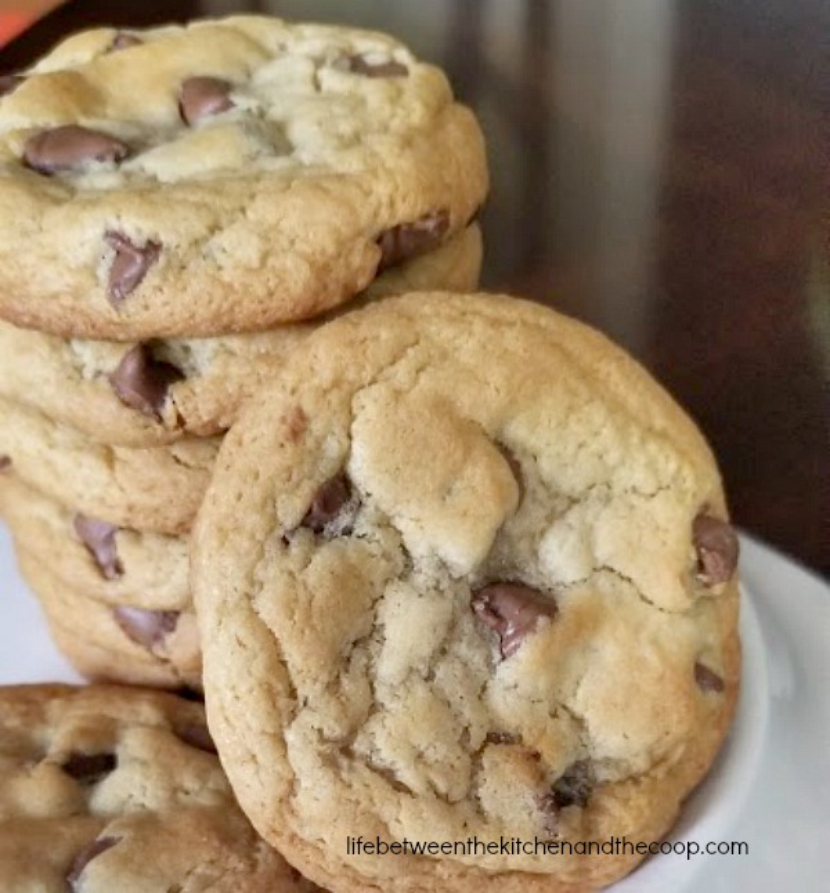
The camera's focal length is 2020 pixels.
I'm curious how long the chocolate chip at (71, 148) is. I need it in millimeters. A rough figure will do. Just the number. 15
